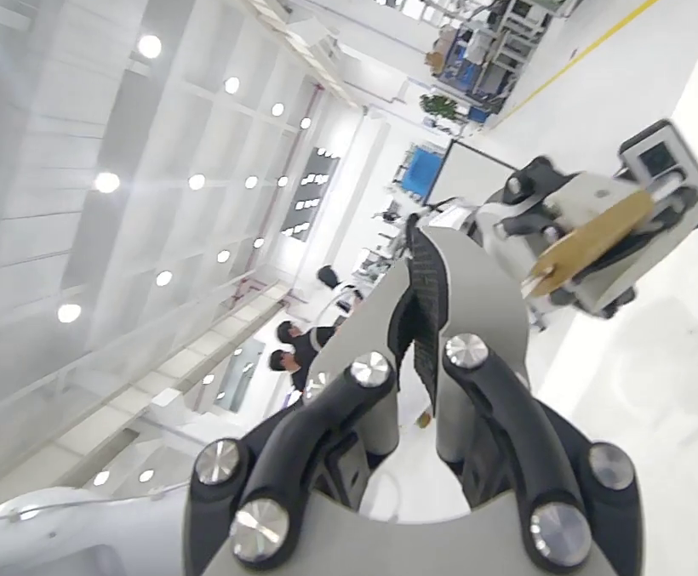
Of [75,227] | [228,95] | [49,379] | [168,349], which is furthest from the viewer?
[168,349]

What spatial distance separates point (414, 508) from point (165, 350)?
418.8 centimetres

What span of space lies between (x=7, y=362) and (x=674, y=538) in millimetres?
4645

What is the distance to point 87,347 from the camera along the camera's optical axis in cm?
449.8

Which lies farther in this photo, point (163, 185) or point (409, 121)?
point (409, 121)

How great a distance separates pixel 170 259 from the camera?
5.087 m

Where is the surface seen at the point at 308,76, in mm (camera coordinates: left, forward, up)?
(585, 6186, 3315)

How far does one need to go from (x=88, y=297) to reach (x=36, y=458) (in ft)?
5.569

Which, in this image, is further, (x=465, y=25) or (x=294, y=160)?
(x=294, y=160)

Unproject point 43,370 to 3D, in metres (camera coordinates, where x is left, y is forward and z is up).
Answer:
(2.838, 4.094, -0.772)

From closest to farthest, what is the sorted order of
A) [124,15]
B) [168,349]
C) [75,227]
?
[124,15] → [75,227] → [168,349]

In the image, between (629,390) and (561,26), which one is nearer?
(629,390)

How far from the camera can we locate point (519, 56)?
16.180 feet

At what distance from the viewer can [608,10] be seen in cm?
307.4

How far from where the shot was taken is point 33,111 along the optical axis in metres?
2.910

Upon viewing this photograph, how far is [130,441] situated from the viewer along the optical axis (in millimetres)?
5121

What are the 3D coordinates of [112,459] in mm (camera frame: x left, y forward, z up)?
(2652, 4984, -1950)

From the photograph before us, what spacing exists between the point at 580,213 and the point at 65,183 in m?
4.108

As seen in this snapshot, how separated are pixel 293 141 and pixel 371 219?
1796 mm

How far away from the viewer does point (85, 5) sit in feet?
9.278

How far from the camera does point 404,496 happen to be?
10.108 feet

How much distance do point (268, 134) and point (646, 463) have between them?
19.945 ft

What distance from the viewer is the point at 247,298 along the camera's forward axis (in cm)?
709.2
